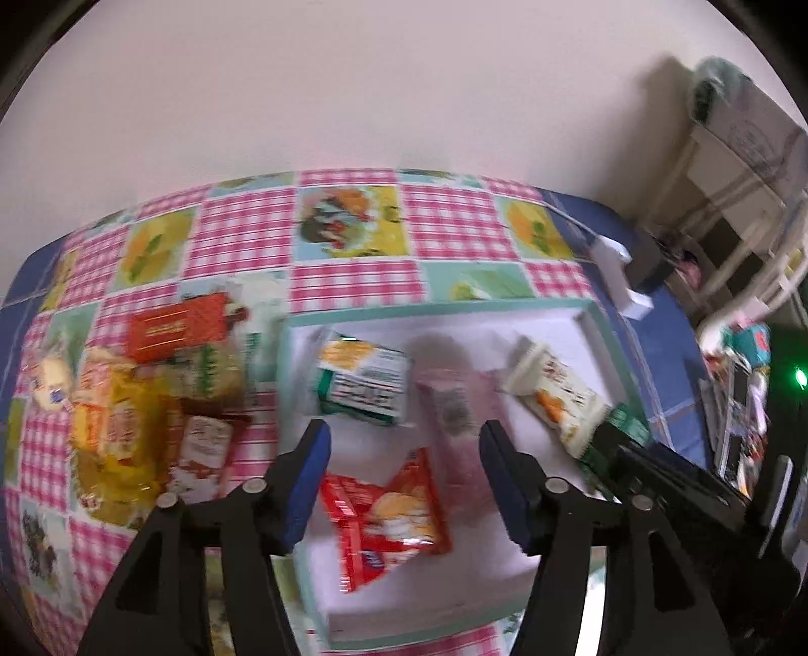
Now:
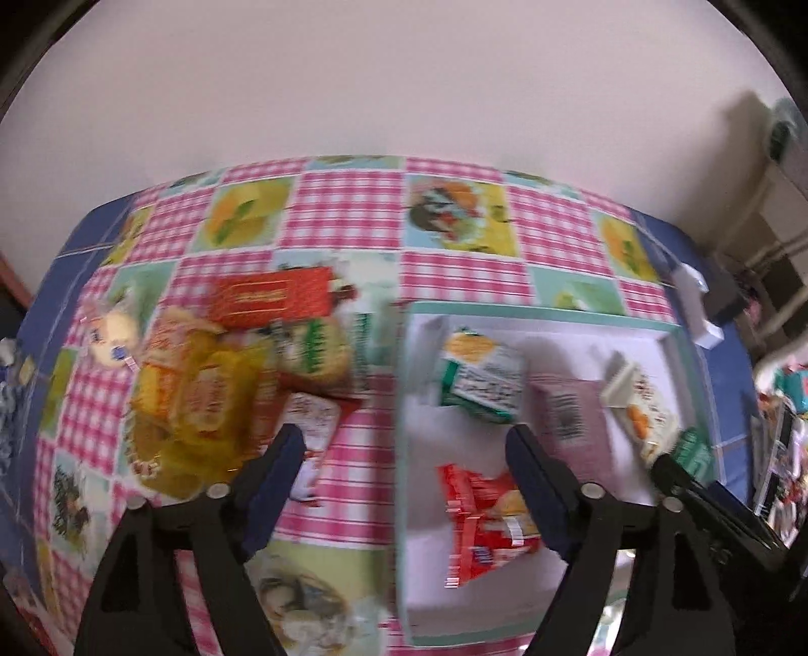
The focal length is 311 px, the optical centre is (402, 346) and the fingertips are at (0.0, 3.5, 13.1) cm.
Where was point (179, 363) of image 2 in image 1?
[101, 400]
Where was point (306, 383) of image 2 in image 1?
[203, 406]
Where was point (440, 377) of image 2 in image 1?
[315, 387]
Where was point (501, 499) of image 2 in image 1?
[378, 503]
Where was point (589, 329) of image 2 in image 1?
[488, 317]
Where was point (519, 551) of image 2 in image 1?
[409, 554]
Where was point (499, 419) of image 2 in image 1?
[382, 422]
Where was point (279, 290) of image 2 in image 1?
[181, 320]
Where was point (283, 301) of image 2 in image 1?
[184, 331]
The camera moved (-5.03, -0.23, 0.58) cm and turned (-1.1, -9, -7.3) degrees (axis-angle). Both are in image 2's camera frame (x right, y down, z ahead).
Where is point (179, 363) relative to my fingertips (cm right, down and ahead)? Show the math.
Same point in image 1: (101, 400)
Lens distortion: too large to triangulate
Depth by eye ≈ 18.5 cm
Right of the camera ≈ -16.4 cm
Down from the camera ≈ 1.3 cm
From the fingertips = (right, down, depth) - fingertips = (-16.4, 1.3, 18.5) - (0.0, 3.5, 13.1) = (-16.4, -2.2, 5.4) cm
Is that point where the fingertips would close? no
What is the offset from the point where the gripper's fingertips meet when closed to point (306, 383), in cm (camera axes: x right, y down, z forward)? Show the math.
Same point in image 1: (203, 406)
Lens distortion: too large to triangulate
Depth by eye ≈ 19.9 cm
Right of the camera ≈ -6.4 cm
Down from the camera ≈ 2.5 cm
From the fingertips = (right, down, depth) - fingertips = (-6.4, 2.5, 19.9) - (0.0, 3.5, 13.1) = (-6.4, -1.0, 6.8) cm
Is that point where the fingertips would close? no
